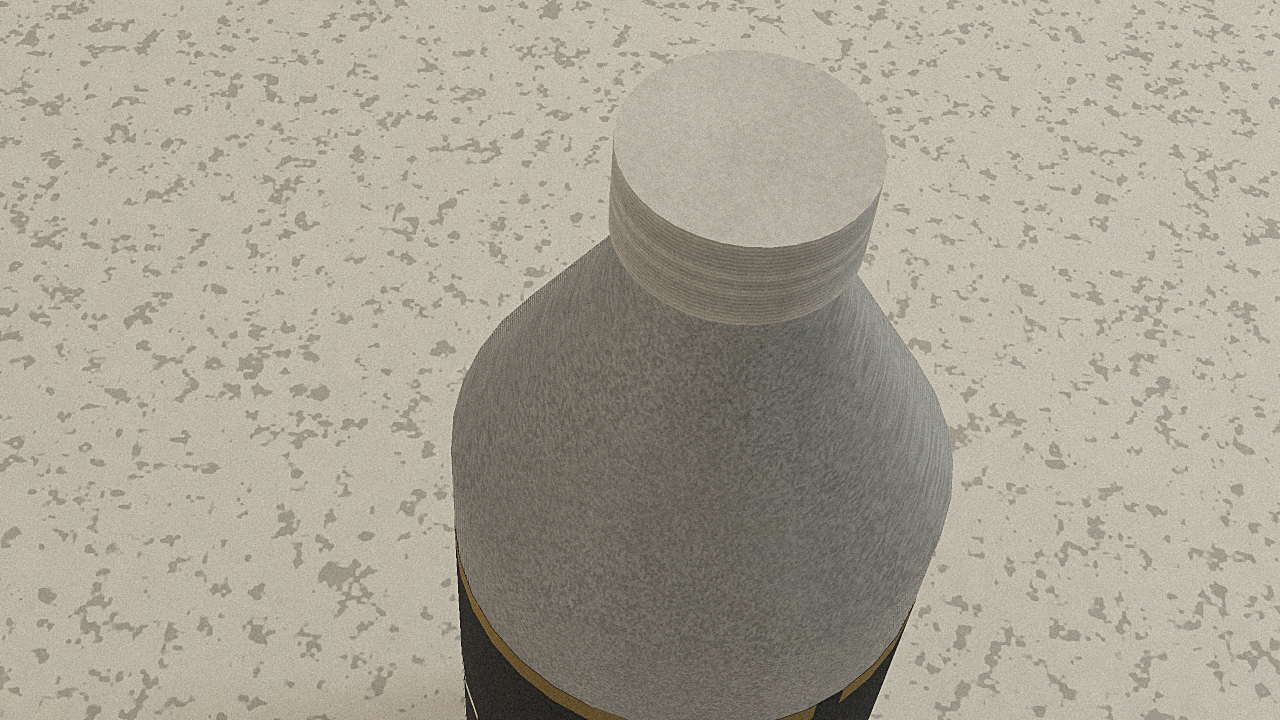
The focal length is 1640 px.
What's the range from the camera to the spot at <558, 503>? -> It's roughly 7.9 in from the lens.
Let me know the depth of the bottle near <703, 428>. -> Approximately 7.5 in.
Which is nearest the camera out of the spot at <855, 332> and the spot at <959, 470>? -> It's the spot at <855, 332>.
